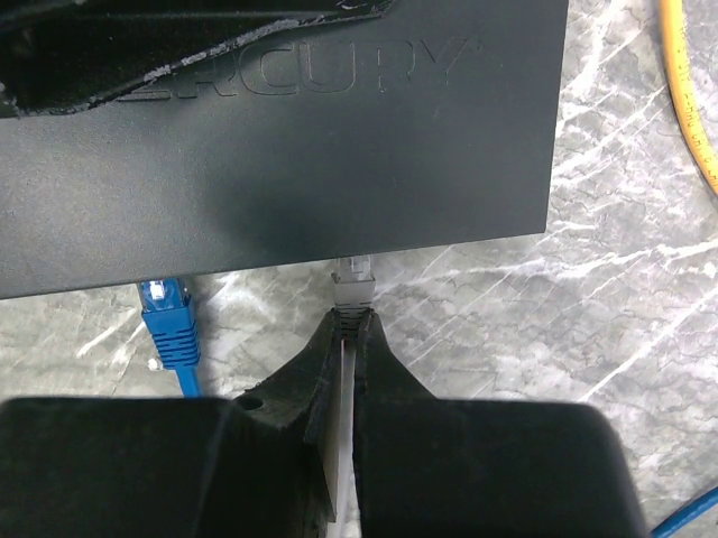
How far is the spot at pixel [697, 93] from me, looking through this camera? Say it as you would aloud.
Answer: sixteen centimetres
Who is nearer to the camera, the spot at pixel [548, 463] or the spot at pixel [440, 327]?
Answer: the spot at pixel [548, 463]
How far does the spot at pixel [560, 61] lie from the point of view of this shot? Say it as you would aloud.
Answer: twelve centimetres
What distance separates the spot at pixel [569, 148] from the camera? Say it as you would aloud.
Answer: sixteen centimetres
